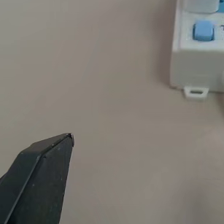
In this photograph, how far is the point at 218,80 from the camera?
7.05 inches

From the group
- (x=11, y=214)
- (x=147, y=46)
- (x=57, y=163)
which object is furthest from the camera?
(x=147, y=46)

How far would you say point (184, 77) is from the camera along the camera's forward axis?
0.603ft

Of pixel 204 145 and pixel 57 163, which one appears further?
pixel 204 145

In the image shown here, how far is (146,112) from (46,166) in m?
0.115

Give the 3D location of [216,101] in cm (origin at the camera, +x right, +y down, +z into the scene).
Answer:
(6.9, -0.7, 18.5)

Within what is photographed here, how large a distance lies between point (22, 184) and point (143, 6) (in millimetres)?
239

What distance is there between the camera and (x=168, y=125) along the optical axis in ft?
0.577

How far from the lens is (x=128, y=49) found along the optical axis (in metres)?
0.230

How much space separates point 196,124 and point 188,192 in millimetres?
47

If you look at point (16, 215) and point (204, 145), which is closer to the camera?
point (16, 215)

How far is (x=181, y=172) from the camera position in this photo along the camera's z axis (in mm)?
153

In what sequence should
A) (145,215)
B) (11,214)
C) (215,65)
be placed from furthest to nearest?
1. (215,65)
2. (145,215)
3. (11,214)

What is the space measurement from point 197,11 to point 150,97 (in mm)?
66

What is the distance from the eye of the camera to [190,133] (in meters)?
0.170

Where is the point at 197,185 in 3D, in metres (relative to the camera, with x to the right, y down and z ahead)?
(0.045, 0.039, 0.147)

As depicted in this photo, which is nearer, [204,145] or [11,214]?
[11,214]

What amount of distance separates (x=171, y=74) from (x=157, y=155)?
56 millimetres

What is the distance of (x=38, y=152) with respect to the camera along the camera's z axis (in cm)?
8.0

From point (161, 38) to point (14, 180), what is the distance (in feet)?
0.636

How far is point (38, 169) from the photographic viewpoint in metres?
0.073

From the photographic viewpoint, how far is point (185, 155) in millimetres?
160

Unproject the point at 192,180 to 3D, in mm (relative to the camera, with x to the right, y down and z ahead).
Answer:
(43, 37, 149)
